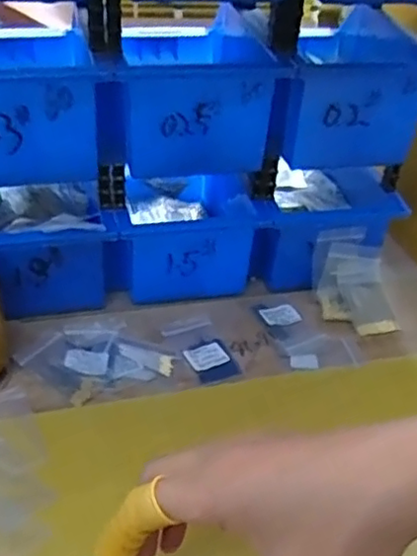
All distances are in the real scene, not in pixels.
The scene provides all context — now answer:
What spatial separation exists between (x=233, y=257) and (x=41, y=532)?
9.69 inches

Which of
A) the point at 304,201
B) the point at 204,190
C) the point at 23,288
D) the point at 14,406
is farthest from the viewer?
the point at 204,190

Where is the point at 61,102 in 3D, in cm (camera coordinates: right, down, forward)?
(-8.8, -10.4, 39.5)

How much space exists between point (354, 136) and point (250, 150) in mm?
76

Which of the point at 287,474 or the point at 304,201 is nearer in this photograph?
the point at 287,474

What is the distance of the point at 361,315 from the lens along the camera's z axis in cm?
51.8

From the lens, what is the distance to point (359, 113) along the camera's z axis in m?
0.45

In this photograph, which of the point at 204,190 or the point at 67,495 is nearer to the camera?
the point at 67,495

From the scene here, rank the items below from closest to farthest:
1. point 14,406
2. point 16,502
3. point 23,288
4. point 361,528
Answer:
point 361,528 → point 16,502 → point 14,406 → point 23,288

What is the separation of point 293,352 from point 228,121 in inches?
6.82

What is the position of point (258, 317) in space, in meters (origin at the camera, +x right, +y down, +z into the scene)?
(0.039, 0.031, 0.510)

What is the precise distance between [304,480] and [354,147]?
30.2 centimetres

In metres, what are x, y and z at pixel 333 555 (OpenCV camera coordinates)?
(0.044, 0.099, 0.223)

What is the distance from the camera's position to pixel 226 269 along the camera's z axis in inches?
19.96

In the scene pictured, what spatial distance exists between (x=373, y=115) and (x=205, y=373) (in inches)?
8.45

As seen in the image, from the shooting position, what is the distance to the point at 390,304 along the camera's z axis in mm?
530

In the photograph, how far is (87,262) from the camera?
0.47m

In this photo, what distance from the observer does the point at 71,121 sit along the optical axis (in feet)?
1.33

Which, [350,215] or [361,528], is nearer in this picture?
[361,528]

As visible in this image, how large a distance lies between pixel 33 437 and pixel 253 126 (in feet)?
0.81

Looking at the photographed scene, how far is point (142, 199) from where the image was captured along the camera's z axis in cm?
60.8

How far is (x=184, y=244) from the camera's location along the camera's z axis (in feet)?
1.58

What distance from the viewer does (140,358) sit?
46.1 cm
